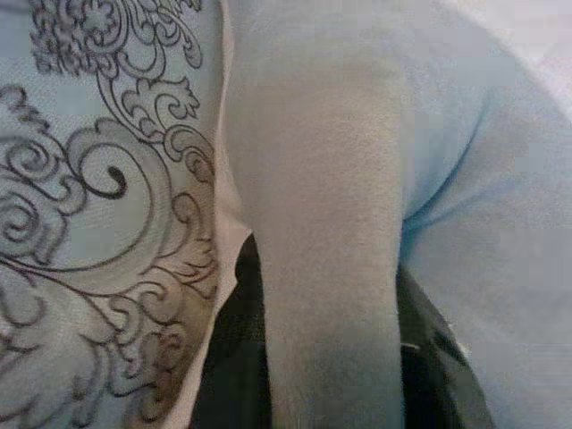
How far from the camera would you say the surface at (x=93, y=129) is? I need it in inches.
4.1 inches
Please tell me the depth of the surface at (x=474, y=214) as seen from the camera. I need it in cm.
11.0 centimetres
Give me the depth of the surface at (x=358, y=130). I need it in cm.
6.8 centimetres
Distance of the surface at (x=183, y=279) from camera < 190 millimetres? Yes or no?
Yes
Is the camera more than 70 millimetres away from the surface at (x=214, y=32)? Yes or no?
Yes
